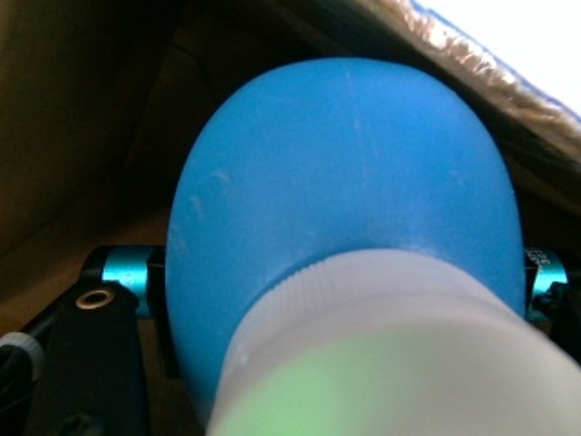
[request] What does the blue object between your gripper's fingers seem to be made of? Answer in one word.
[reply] Plastic
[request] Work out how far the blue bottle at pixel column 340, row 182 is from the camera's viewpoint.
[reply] ~0.071 m
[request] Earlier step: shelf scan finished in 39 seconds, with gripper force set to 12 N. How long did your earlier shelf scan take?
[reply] 39 seconds
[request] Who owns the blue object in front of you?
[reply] I can't tell from the photo.
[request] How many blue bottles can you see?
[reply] There is one blue bottle.
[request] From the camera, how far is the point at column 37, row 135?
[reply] ~0.096 m
